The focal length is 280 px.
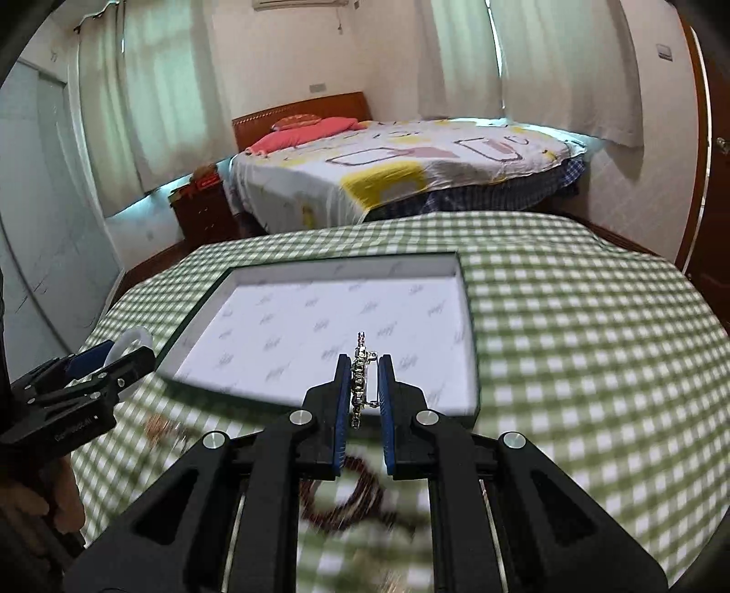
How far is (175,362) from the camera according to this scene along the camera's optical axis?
0.28 meters

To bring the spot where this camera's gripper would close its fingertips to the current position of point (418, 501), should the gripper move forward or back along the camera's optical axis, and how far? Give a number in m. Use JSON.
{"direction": "forward", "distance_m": 0.021}

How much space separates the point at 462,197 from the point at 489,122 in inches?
48.82

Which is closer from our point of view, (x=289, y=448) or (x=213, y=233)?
(x=289, y=448)

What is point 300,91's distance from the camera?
2.14 metres

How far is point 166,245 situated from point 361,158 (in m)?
2.25

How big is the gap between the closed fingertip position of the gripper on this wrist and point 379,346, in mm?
143

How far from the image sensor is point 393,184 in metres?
0.61

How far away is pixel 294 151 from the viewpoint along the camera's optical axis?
1.55 meters

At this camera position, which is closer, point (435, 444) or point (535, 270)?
point (435, 444)

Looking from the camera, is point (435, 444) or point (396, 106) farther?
point (396, 106)

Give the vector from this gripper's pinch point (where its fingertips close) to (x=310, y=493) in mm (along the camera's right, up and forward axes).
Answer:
(-40, -108, 34)

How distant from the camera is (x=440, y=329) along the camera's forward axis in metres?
0.27

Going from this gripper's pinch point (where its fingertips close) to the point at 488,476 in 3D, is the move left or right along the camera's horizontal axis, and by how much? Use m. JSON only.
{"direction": "right", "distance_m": 0.034}

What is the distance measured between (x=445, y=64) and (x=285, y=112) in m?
1.48

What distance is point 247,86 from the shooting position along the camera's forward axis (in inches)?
73.03

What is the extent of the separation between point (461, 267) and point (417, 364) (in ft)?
0.40

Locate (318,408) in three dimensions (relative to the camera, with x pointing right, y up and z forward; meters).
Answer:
(-0.015, -0.037, 0.086)

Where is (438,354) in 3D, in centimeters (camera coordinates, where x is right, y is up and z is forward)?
(6.8, -5.6, 25.0)

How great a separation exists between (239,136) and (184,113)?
0.57 m

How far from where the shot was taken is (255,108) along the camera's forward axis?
199.8cm

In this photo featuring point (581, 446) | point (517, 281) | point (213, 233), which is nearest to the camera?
point (581, 446)

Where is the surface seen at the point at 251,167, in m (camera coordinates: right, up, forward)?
(-0.659, 0.729, 1.412)

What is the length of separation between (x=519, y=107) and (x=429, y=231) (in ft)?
4.79

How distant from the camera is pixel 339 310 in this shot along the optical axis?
323 millimetres

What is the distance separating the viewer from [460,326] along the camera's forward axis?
0.885ft

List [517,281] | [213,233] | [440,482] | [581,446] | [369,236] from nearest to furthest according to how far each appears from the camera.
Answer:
1. [440,482]
2. [581,446]
3. [517,281]
4. [369,236]
5. [213,233]
